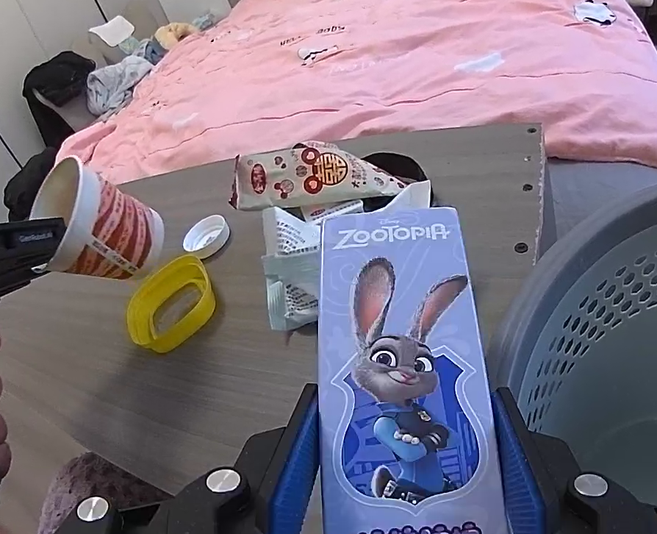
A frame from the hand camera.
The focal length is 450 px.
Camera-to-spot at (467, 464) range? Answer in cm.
9.4 cm.
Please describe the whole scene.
A gripper with blue pads is around a purple Zootopia box above a grey-brown wooden surface, where a yellow ring, a white cap and some packets are lying. At the left, another dark gripper is by a paper cup with a red and white pattern. A bed with a pink quilt is behind, and a grey basket with holes in its side stands on the right.
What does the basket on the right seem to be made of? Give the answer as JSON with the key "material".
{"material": "plastic"}
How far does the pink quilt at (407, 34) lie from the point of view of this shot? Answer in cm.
77.7 cm.
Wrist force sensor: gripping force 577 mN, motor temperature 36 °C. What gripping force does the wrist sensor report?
577 mN
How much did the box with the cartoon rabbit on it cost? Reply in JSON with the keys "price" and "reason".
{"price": null, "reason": "The photo doesn't show what the box cost, so I can't tell."}
